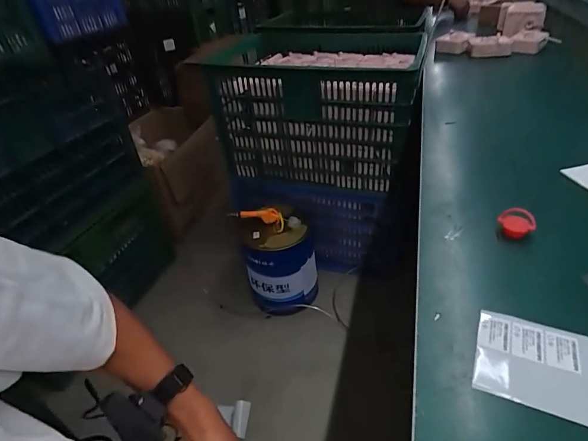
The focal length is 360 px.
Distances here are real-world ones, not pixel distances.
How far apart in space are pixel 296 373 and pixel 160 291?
56.0 cm

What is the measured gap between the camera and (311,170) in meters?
1.17

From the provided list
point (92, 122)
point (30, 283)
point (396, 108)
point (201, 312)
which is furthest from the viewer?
point (201, 312)

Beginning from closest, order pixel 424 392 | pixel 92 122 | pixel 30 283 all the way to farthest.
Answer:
pixel 30 283 → pixel 424 392 → pixel 92 122

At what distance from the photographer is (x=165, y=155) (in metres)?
1.65

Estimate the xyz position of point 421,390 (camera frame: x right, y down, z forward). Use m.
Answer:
(0.119, 0.158, 0.329)

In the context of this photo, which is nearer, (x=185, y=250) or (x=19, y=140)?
(x=19, y=140)

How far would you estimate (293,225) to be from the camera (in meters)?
1.16

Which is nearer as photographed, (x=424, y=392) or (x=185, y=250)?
(x=424, y=392)

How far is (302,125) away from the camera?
3.580 ft

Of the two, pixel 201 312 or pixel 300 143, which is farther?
pixel 201 312

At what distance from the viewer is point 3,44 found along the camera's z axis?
125.6cm

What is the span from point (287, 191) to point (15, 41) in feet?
3.33

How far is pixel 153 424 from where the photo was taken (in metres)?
0.38

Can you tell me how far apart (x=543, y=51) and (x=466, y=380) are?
49.35 inches

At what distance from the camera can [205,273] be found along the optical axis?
1.36 metres

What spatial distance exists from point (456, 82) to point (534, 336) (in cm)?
104.5

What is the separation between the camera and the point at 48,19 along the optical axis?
1348 mm

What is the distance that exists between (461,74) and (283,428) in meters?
1.21

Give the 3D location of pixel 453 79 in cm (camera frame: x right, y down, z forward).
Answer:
(53.6, -47.3, 117.3)

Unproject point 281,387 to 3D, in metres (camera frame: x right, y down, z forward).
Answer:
(-0.034, 0.493, 1.077)

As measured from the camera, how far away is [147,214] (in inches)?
52.75

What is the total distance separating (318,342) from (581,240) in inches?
31.76
